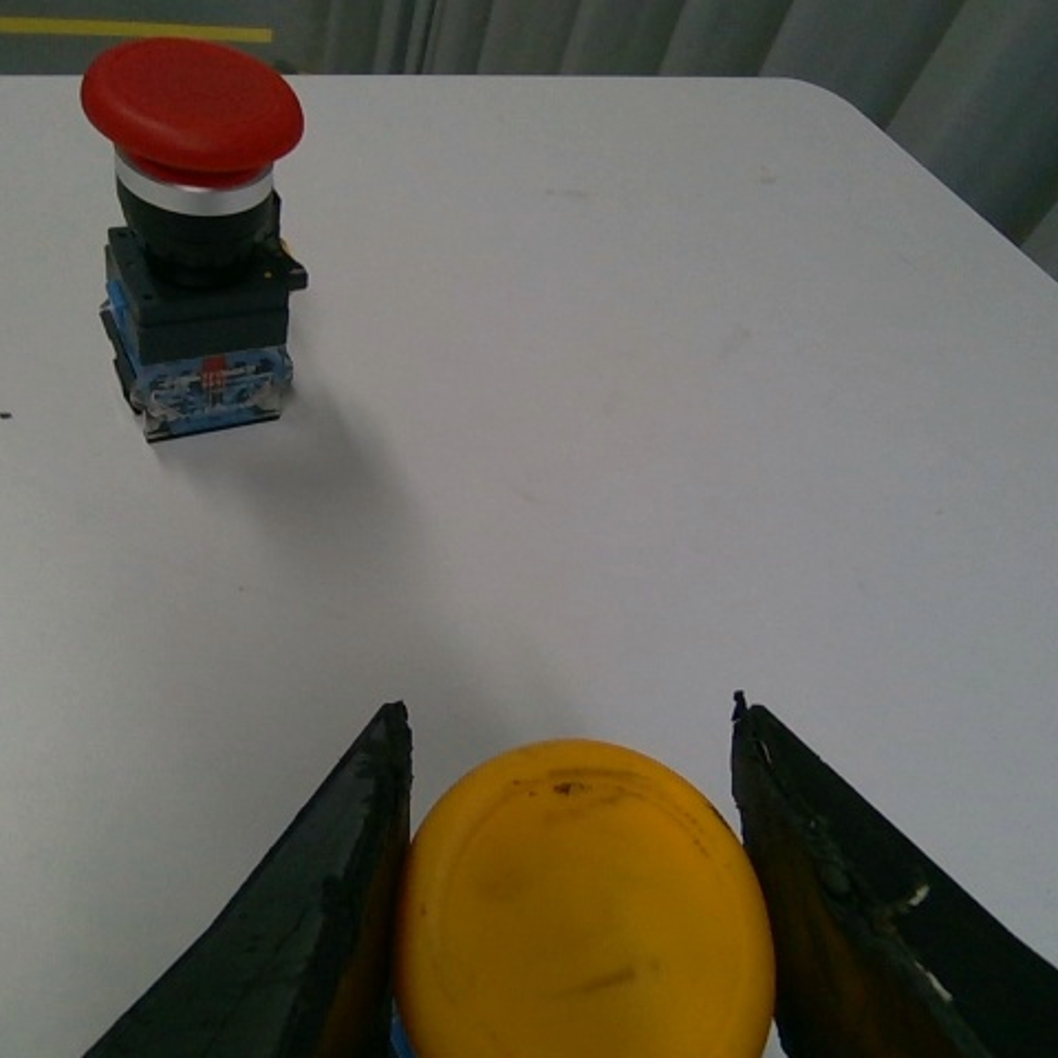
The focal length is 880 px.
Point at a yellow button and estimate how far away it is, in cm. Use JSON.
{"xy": [585, 913], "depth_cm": 7.7}
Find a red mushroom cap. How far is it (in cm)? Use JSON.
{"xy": [192, 106], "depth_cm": 15.3}
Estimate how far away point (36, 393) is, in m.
0.201
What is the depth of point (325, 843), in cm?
7.3
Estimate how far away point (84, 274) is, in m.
0.227
